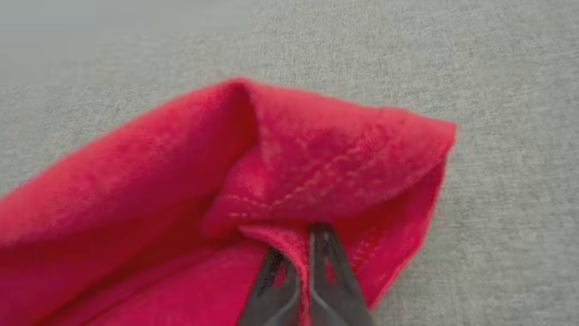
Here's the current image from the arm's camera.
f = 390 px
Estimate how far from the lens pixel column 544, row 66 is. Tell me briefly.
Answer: Around 15.2 cm.
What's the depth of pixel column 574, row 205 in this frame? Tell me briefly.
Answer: Pixel column 574, row 205 sits about 11.2 cm away.
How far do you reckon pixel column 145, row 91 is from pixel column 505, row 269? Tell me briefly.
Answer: Looks like 18.3 cm.
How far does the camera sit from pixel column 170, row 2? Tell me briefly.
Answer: I'd estimate 57.6 cm.
